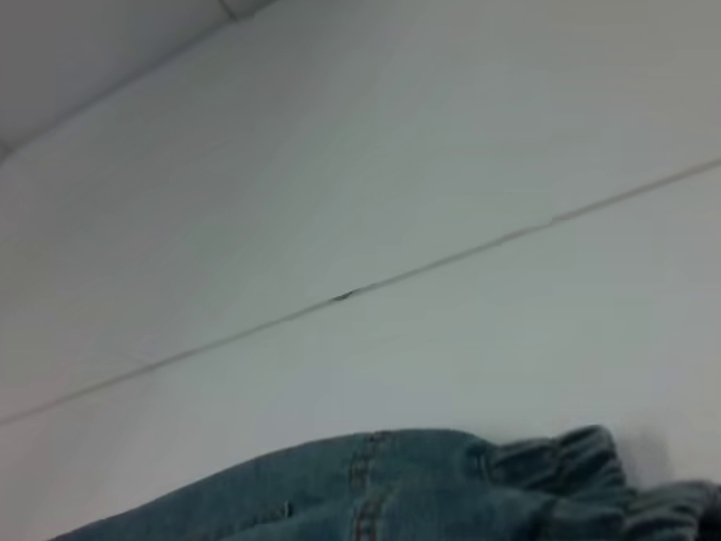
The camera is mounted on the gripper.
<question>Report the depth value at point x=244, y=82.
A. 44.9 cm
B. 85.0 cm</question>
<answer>B</answer>
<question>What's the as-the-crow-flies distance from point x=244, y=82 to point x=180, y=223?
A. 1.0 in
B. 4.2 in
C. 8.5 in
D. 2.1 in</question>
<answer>C</answer>
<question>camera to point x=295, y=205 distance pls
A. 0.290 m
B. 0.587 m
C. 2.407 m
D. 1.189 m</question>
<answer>B</answer>
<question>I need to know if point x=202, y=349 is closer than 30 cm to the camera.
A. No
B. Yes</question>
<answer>A</answer>
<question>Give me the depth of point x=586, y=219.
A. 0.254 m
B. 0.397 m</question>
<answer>B</answer>
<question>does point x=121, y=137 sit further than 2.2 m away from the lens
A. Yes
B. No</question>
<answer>B</answer>
